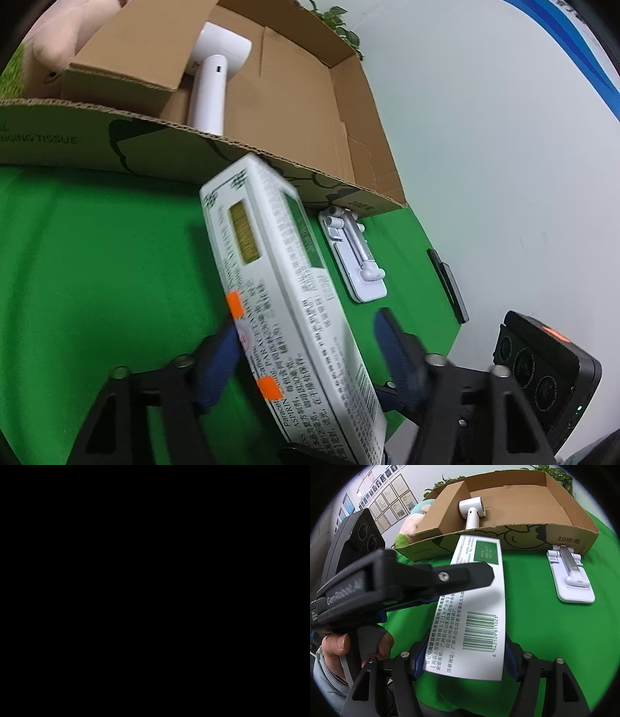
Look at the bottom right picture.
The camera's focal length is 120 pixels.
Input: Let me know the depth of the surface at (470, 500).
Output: Around 0.199 metres.
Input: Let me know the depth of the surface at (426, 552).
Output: Around 0.231 metres.
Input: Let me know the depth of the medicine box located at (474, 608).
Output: Around 0.098 metres.
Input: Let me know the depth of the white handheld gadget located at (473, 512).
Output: Around 0.201 metres.
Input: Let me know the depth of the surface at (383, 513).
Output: Around 1.097 metres.
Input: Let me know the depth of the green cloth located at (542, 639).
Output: Around 0.099 metres.
